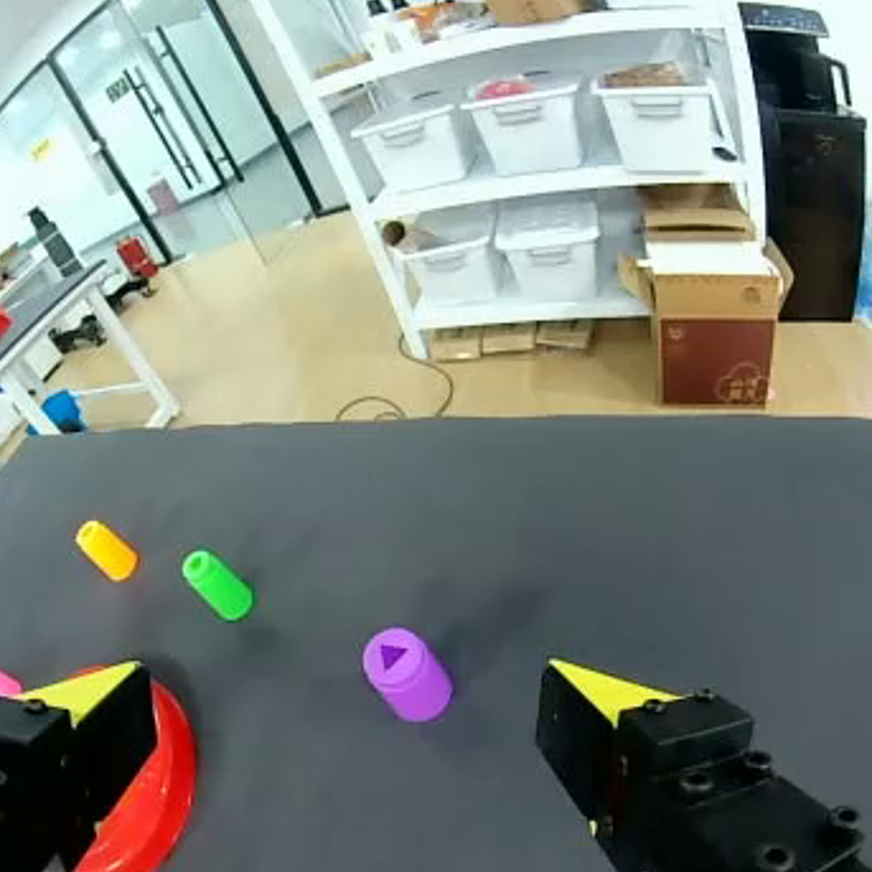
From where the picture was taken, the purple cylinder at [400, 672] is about 0.24 meters away.
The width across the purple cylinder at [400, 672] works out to 0.03 meters.
